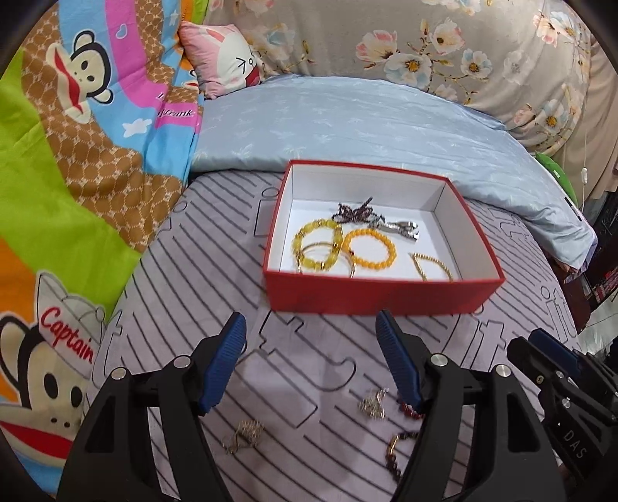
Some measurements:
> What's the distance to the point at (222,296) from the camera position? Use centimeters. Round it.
23 centimeters
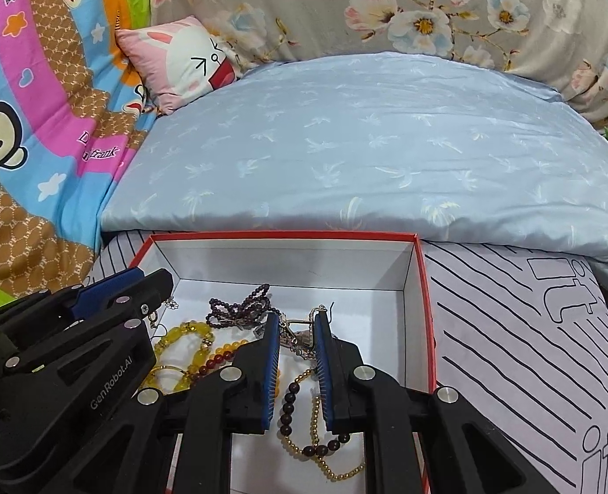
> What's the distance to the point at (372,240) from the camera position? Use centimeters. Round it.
19 centimeters
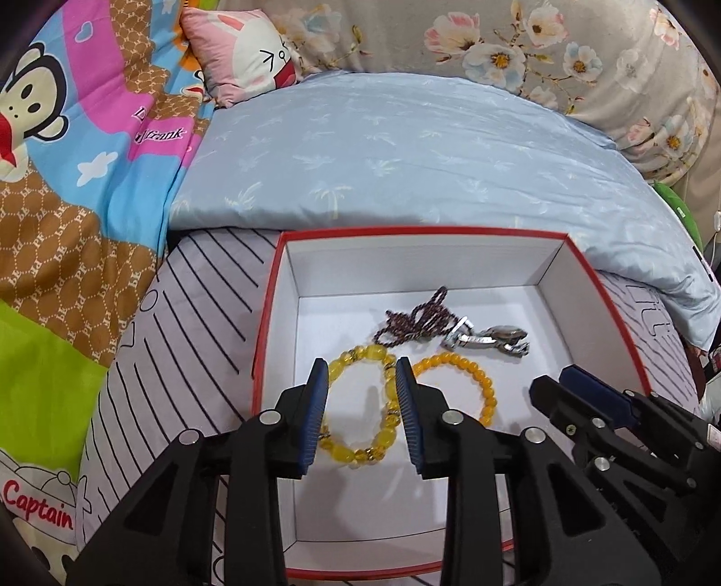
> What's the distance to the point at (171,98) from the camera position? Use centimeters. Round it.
35 centimeters
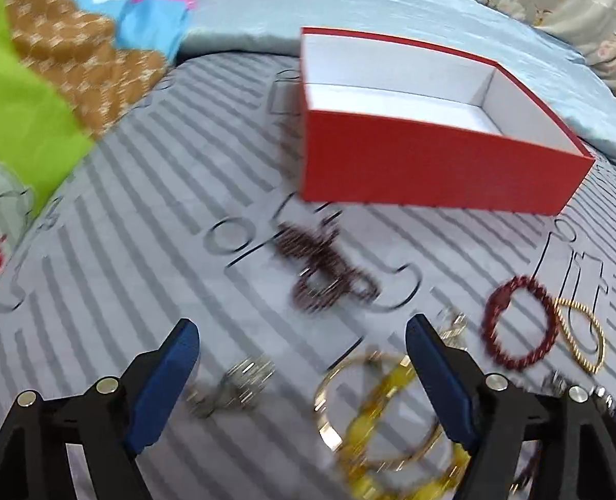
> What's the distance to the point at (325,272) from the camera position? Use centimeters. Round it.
17 centimeters
